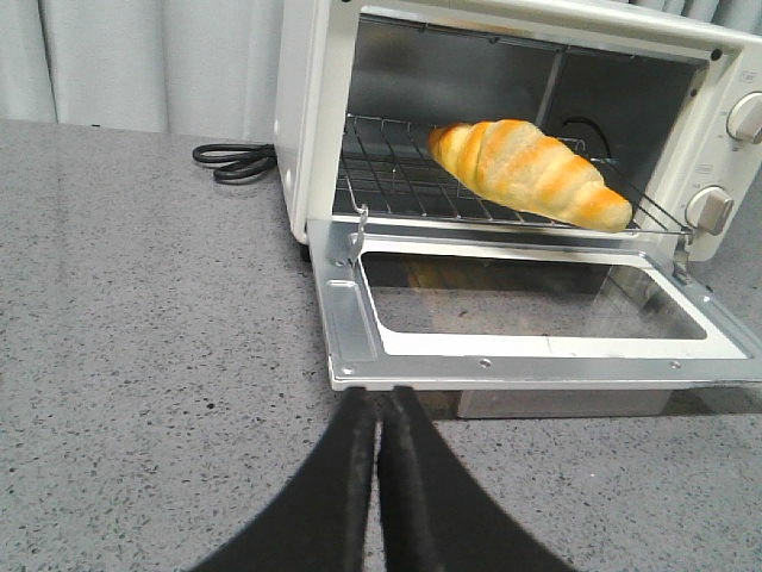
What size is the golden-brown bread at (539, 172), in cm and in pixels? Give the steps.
Physical span ≈ 15.0 cm
Endpoints: (431, 132), (630, 206)
Span in pixels = √((630 − 431)² + (206 − 132)²) = 212 px
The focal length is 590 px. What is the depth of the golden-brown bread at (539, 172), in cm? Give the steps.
Distance from the camera = focal length × physical span / span in pixels = 590 × 15.0 / 212 = 41.7 cm
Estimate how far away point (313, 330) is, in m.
0.370
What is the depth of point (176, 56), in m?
0.616
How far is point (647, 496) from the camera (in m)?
0.296
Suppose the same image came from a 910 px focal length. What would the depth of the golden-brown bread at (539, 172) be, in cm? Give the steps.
Distance from the camera = focal length × physical span / span in pixels = 910 × 15.0 / 212 = 64.4 cm
